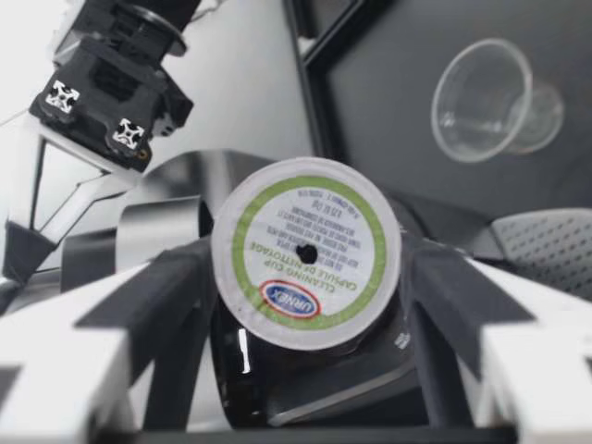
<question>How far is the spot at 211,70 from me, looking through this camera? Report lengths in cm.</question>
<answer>Maybe 86.5 cm.</answer>
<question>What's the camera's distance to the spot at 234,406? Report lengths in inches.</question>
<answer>Roughly 9.6 in.</answer>
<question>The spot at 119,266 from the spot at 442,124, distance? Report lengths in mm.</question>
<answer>roughly 329 mm</answer>
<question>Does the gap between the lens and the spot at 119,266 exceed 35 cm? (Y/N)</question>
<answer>N</answer>
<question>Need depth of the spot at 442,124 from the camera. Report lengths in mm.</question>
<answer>I'd estimate 480 mm.</answer>
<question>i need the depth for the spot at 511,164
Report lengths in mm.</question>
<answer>Close to 506 mm.</answer>
